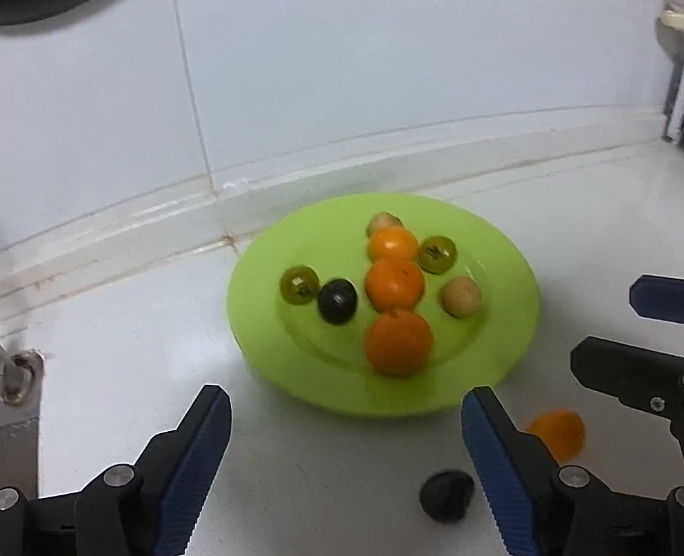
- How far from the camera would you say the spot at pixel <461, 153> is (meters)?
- Around 0.417 m.
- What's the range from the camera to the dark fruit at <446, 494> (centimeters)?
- The depth is 18.0 cm.
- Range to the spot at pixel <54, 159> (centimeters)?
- I'd estimate 27.3 cm.
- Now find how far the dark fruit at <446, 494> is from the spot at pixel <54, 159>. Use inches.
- Best guess: 14.0 in.
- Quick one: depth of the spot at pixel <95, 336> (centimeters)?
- It's about 29.6 cm away.
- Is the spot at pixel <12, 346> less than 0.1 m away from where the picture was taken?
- No
